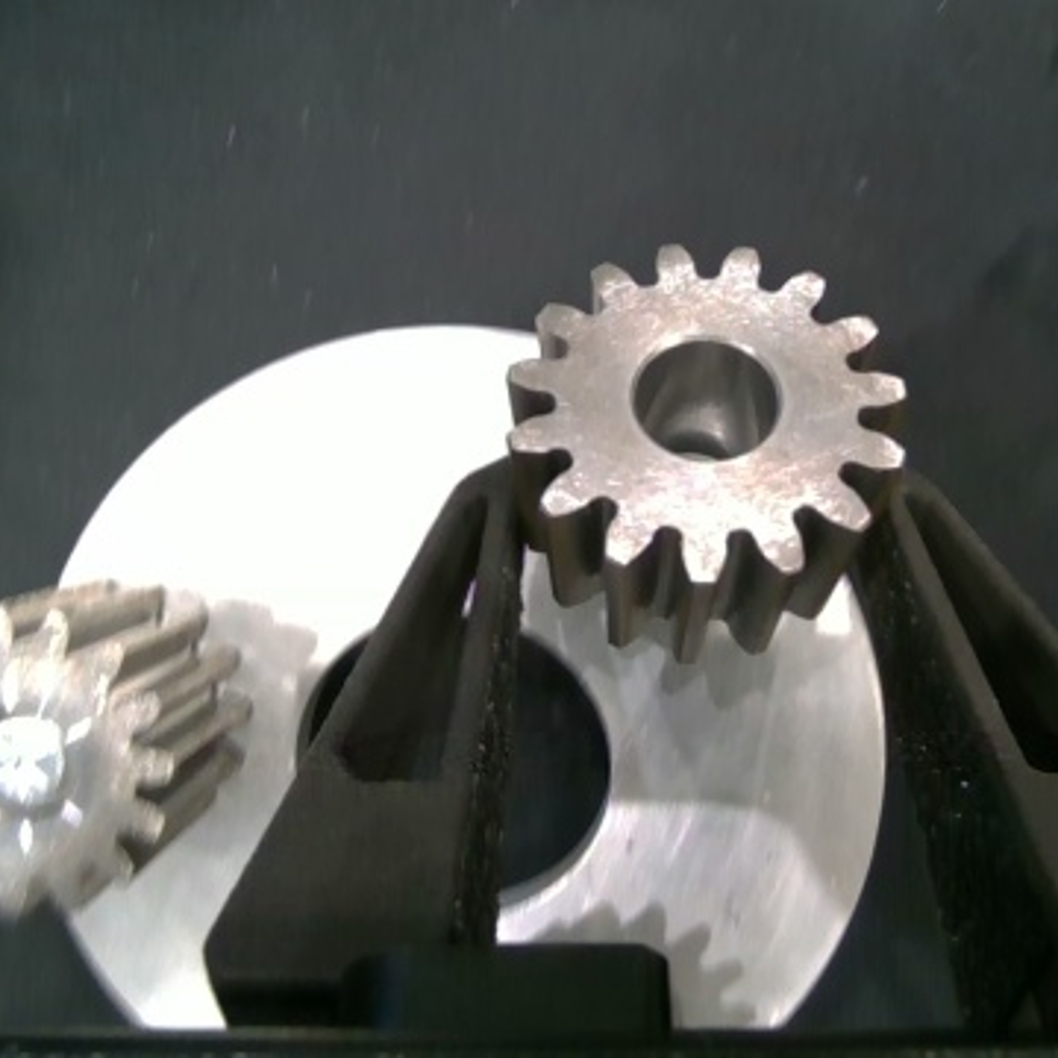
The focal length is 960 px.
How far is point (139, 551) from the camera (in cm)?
14.7
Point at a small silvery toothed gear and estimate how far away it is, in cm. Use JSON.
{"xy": [60, 750], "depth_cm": 12.3}
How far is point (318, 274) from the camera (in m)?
0.152
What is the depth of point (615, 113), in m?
0.149
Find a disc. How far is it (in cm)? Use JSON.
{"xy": [274, 504], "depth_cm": 14.6}
